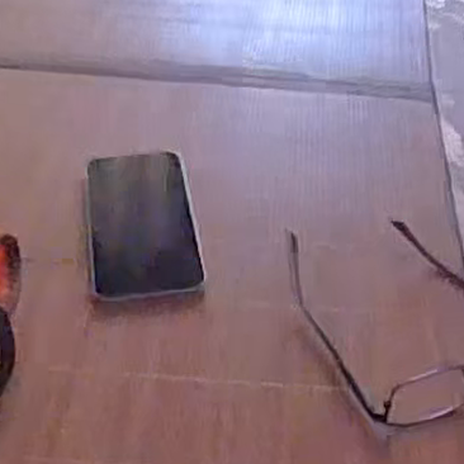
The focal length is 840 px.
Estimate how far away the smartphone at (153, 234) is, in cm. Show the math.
Edge pixels: (146, 152), (146, 297)
Physical span parallel to the image plane: about 10.0 cm
Span in the image = 297 - 152 = 145 px
Distance = focal length * physical span / span in the image = 840 * 10.0 / 145 = 57.9 cm
